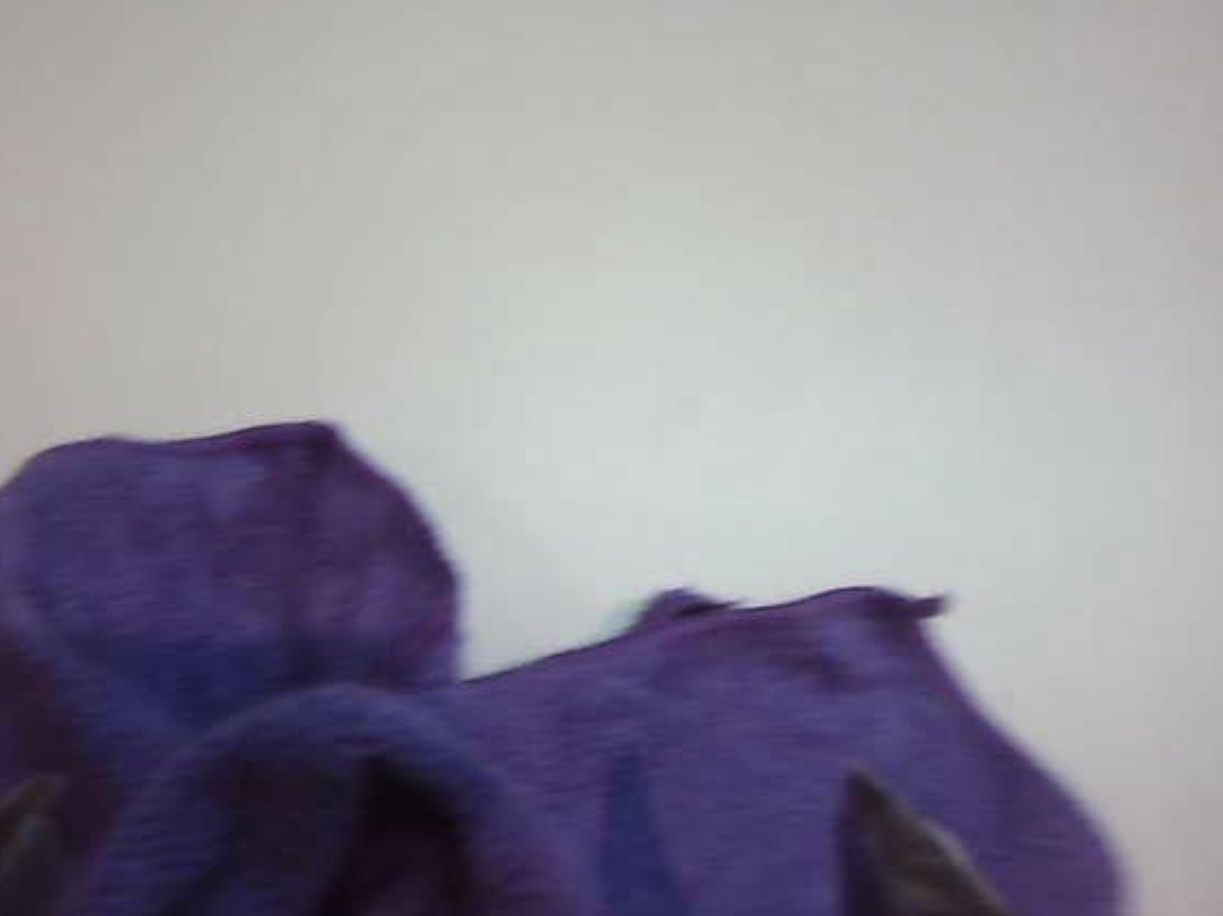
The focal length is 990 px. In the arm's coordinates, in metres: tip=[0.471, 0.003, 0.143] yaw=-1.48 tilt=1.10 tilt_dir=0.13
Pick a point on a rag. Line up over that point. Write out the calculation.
Rag: pixel (548, 740)
Going straight down, the gripper lands at: (486, 882)
Gap right in the image ≈ 0.006 m
Gap up in the image ≈ 0.026 m
Image right, in the arm's axes = (cos(yaw), sin(yaw)) = (cos(-1.48), sin(-1.48)) = (0.091, -0.996)
Image up, in the arm's axes = (-sin(yaw), cos(yaw)) = (0.996, 0.091)
Move = gap right × image right + gap up × image up = 0.006 × (0.091, -0.996) + 0.026 × (0.996, 0.091) = (0.026, -0.004) m
New position = tip + move = (0.471, 0.003) + (0.026, -0.004) = (0.497, -0.001) m
Length of the move = √(0.026² + (-0.004)²) = 0.026 m
Lined up to begin with (within 0.02 m)? 0.026 ≥ 0.02, so no
